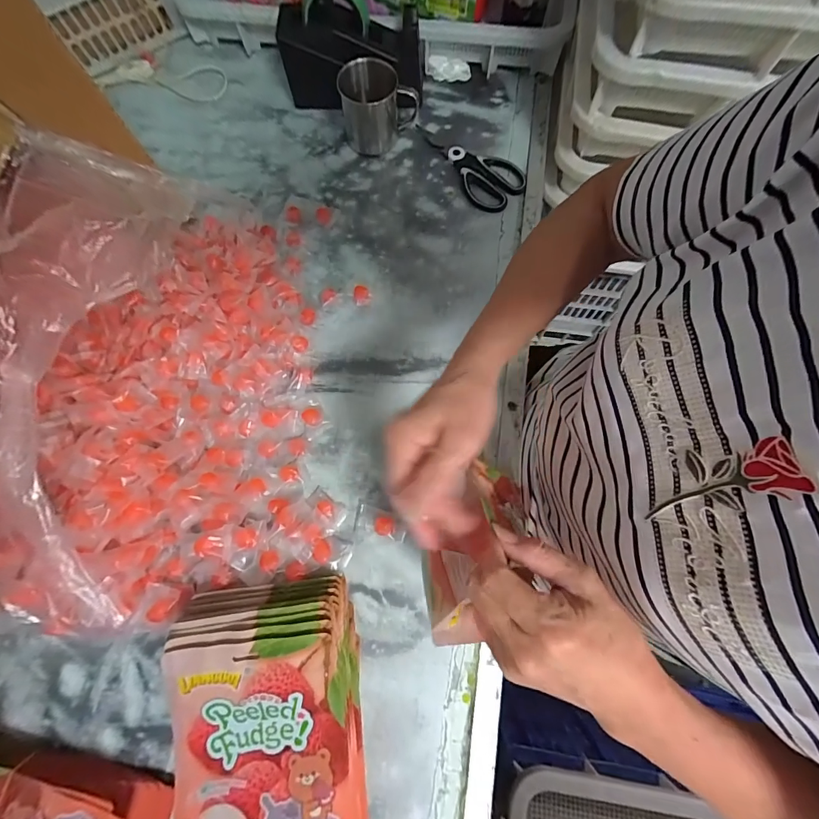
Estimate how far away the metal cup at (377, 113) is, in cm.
53.9
